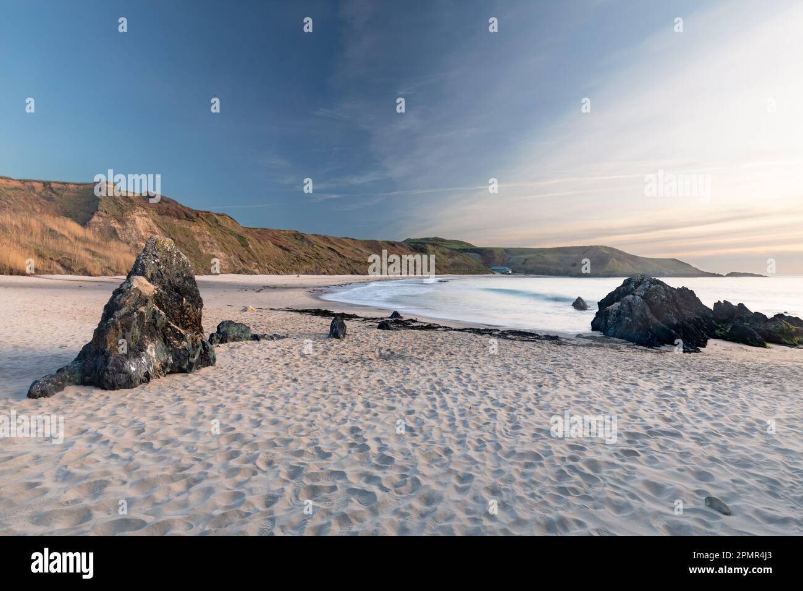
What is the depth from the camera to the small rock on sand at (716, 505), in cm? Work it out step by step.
Edge pixels: (704, 499), (731, 513)
Actual size across the view ≈ 35.1 cm
Size in the image = √((731 - 704)² + (513 - 499)²) = 30 px
Focal length ≈ 350 px
Distance from the camera = focal length · actual size / size in the image = 350 · 35.1 / 30 = 409.5 cm
